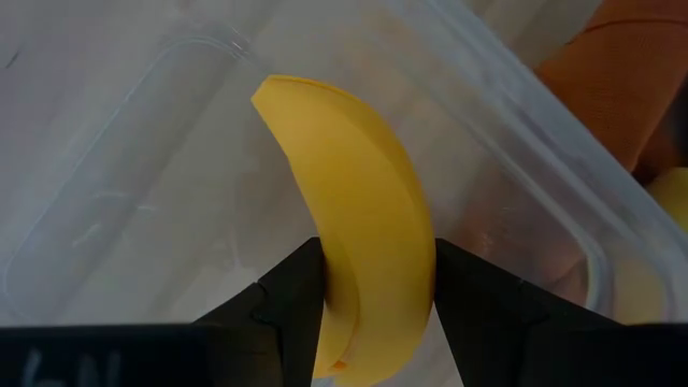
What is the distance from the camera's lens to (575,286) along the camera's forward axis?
13.2 centimetres

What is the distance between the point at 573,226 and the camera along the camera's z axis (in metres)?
0.126

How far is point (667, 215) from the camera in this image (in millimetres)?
118

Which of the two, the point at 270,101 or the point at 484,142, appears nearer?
the point at 270,101

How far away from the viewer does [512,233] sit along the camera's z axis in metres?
0.131

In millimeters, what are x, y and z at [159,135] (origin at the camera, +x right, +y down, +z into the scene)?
(-58, -19, 108)

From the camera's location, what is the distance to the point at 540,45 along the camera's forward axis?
0.120 m

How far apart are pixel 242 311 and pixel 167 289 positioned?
72 millimetres

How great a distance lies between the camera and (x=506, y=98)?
4.56 inches

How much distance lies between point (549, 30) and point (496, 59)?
2.6 centimetres

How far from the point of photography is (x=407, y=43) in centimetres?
11.4

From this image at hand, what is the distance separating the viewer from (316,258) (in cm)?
9.2

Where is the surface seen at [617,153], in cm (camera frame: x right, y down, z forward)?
(6.8, -1.1, 8.7)

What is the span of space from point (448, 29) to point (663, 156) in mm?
95

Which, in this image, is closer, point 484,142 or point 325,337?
point 325,337

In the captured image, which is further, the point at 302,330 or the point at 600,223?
the point at 600,223

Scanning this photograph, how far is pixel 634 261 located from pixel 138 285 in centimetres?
17.7
